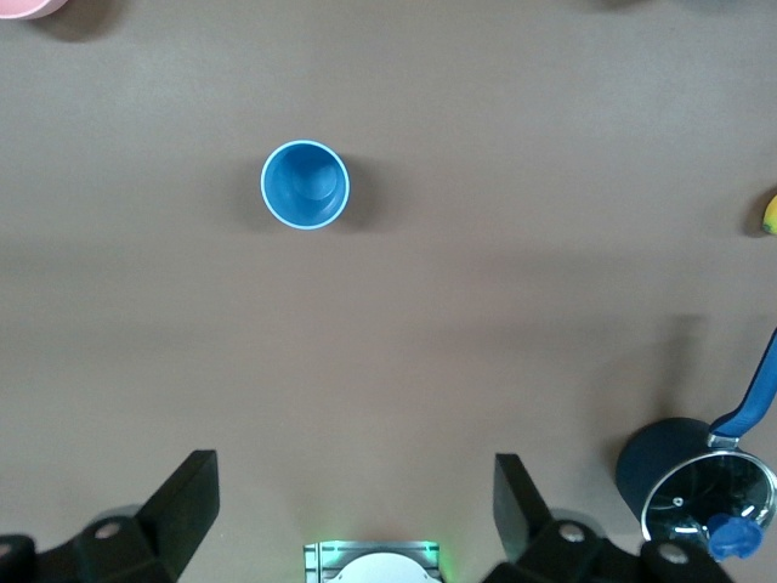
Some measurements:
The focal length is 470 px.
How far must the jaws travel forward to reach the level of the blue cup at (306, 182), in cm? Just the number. 37.6
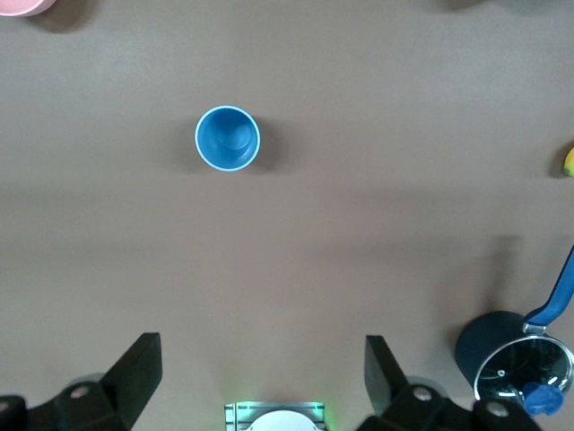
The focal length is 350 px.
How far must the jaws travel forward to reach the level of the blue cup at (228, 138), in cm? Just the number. 37.8
